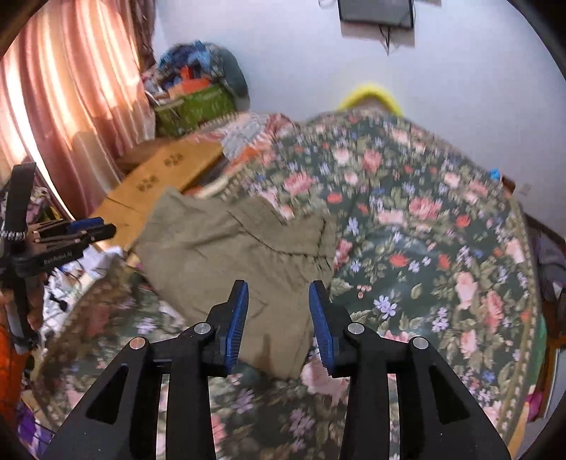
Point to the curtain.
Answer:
[64,106]

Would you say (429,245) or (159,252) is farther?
(159,252)

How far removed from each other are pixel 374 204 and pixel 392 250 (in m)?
0.125

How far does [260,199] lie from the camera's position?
1.017 ft

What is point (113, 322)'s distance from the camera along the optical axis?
22.1 cm

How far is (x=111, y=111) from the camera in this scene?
1.032 meters

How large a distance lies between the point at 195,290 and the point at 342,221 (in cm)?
24.6

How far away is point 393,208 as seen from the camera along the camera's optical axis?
1.124 feet

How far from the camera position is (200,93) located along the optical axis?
1.160 meters

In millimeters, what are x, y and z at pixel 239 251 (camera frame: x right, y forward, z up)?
(-44, 256, -20)

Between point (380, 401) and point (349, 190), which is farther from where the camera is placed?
point (349, 190)

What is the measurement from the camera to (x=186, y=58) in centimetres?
102.6

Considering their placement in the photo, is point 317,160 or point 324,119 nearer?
point 317,160

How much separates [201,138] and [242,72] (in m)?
0.863

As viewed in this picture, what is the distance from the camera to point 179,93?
1093 millimetres

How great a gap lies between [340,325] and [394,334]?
0.570 ft

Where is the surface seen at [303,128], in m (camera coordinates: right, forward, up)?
(0.079, 0.590, 0.314)

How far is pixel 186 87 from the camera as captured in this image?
109.1 centimetres
